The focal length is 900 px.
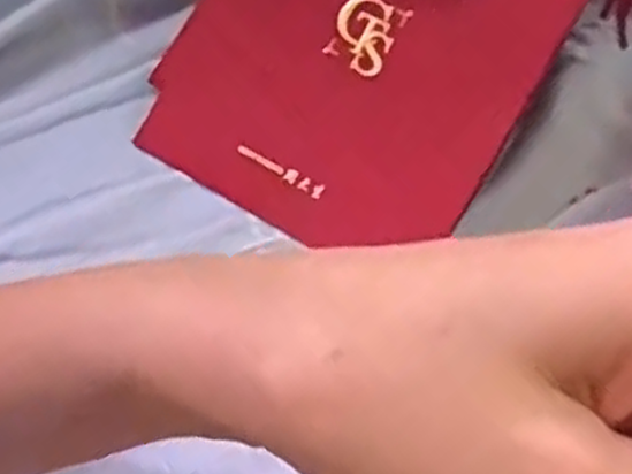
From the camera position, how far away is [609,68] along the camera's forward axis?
45.2 centimetres

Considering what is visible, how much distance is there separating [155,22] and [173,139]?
0.269 feet

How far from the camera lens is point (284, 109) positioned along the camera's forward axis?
15.11 inches

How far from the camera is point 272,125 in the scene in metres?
0.383

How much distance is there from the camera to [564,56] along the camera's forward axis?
44.7cm

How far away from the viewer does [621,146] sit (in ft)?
1.379

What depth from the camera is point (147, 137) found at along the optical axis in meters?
0.393

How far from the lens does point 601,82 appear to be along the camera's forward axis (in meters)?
0.445

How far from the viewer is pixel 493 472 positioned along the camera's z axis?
5.67 inches

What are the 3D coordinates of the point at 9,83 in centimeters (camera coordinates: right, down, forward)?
(-14.3, -7.2, 40.5)

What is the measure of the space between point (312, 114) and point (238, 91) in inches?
1.32

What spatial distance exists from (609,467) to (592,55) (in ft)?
1.133

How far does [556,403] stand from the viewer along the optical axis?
148mm

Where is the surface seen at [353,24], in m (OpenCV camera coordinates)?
(0.015, -0.089, 0.377)

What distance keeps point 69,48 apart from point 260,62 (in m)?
0.102

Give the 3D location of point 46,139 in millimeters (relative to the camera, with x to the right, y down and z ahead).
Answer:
(-123, -45, 398)
